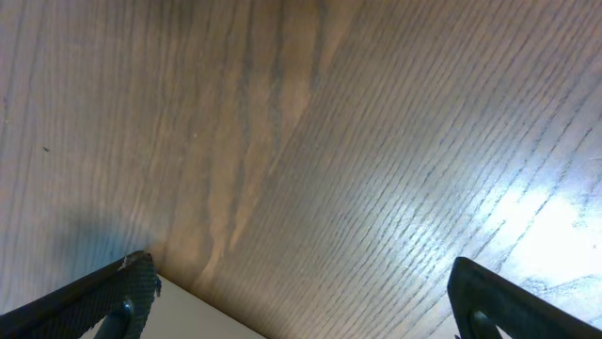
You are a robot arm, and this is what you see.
> How much distance separates the camera from point 25,40? (in centimetres) Format: JSON
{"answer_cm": 22.0}
> How much distance separates the camera from point 19,280? (in centimetres) Format: JSON
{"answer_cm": 32.6}
> How much distance separates the camera from point 578,180? (in centimetres) Format: JSON
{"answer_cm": 16.9}
> How much distance separates the camera from point 114,91? (in centimetres) Format: JSON
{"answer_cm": 21.8}
> How much distance separates the camera from point 446,90? (in centimetres) Format: JSON
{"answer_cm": 16.9}
> How much distance separates the camera from point 111,28? (in centimetres) Format: JSON
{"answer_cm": 20.2}
> please estimate depth for point 345,278
(in centimetres) Format: JSON
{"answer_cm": 22.7}
